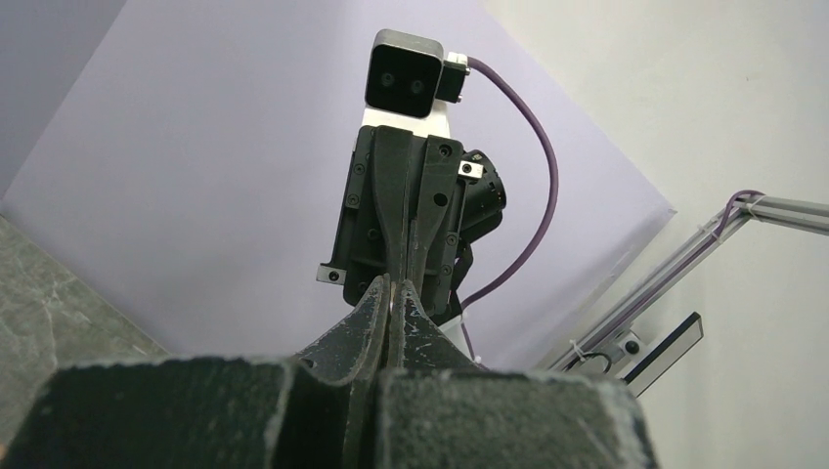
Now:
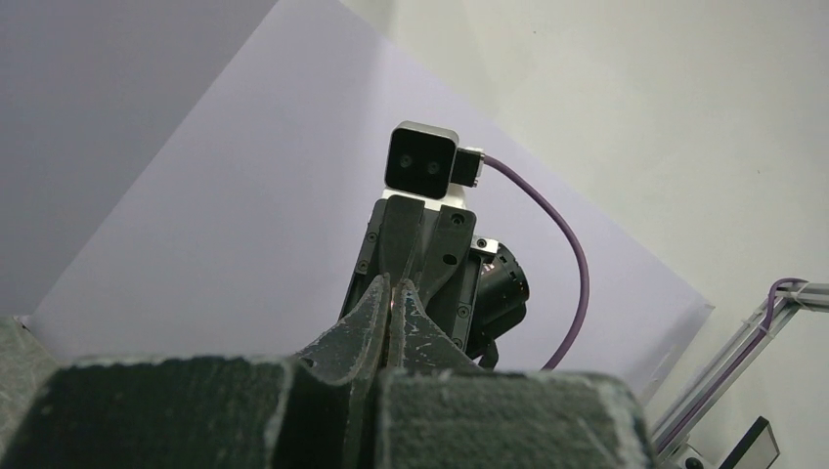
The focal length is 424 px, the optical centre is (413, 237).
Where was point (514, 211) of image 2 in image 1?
[499, 109]
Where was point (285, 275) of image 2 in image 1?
[265, 167]
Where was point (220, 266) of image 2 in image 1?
[196, 156]
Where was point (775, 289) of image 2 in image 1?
[734, 200]
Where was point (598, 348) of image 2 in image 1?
[565, 243]
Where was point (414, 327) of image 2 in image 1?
on the gripper
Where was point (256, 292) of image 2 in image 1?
[236, 184]
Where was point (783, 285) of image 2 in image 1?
[742, 196]
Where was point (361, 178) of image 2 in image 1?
[341, 66]
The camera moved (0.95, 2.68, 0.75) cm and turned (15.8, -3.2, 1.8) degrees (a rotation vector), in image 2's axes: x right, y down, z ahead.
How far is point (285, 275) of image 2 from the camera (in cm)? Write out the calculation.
In image 1: (265, 167)
Lens distortion: small
Without the rotation = (265, 167) rotated by (-15.8, 3.2, -1.8) degrees = (292, 289)
Shift in y = 289 - 275 = 14 px
Pixels from centre = 289 - 237 = 52 px
Depth = (focal length * move down - pixels from centre * move ahead) / shift = (424 * 2.68 - 52 * 0.75) / 14 = (1136.32 - 39) / 14 = 1097.32 / 14 = 78.4 cm
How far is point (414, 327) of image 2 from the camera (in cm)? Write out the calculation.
In image 1: it moves with the camera, so can't triangulate
Estimated depth ≈ 9.7 cm
